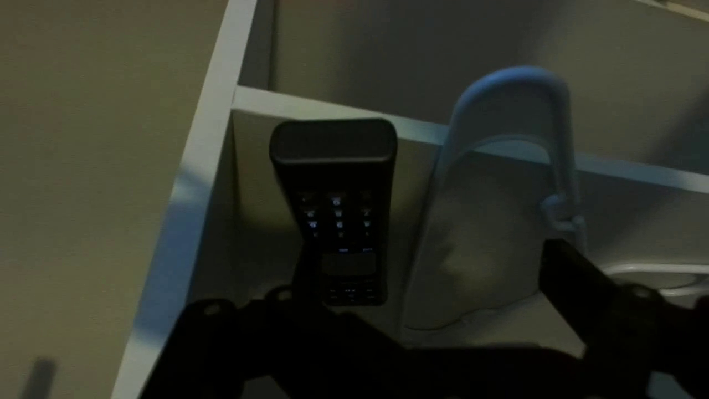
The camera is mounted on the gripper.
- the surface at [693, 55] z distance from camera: 36.5 centimeters
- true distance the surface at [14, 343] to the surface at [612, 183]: 55.7 centimeters
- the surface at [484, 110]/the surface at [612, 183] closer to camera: The surface at [484, 110]
